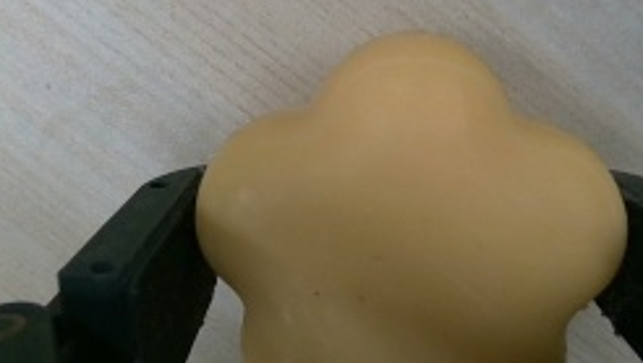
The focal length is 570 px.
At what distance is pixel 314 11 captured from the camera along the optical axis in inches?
4.15

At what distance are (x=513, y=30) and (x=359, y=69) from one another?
46 mm

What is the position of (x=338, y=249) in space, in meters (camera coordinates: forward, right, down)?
(0.071, 0.002, 0.008)

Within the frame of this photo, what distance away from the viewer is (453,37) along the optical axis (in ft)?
0.342

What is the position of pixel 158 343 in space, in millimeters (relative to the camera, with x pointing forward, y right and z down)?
(74, -21, 21)

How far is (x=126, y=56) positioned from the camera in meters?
0.110

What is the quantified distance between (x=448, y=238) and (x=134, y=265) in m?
0.038

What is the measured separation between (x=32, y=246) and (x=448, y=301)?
0.092 metres

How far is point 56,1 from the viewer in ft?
0.359

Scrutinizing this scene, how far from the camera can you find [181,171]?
111 mm

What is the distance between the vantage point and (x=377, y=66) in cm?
7.1

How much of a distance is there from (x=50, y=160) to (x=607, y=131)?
4.32 inches

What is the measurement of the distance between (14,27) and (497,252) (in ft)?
0.325

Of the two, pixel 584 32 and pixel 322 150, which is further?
pixel 584 32

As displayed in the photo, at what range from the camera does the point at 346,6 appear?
105 millimetres

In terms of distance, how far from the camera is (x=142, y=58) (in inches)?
4.35

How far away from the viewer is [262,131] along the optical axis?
0.077 m

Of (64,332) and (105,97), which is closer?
(64,332)

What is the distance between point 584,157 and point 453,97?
2.1 centimetres

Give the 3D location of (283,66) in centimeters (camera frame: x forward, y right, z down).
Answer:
(10.8, -0.7, -2.2)

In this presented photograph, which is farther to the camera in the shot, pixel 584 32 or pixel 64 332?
pixel 584 32
